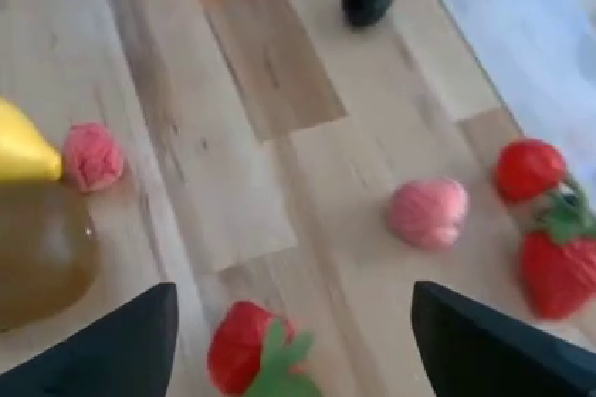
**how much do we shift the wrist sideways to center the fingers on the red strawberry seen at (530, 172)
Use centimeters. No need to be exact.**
right: 10 centimeters

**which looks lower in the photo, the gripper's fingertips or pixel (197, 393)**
pixel (197, 393)

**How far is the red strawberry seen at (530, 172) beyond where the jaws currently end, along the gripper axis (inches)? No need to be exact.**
3 inches

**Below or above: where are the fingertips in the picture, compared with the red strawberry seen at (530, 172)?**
below

